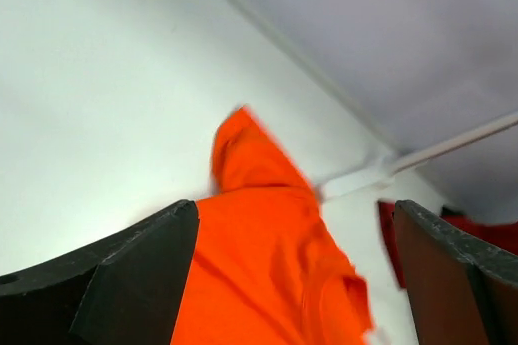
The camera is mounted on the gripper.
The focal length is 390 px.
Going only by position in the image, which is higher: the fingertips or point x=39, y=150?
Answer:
point x=39, y=150
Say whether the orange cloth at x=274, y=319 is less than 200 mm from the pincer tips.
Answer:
no
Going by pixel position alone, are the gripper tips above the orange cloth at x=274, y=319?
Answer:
yes
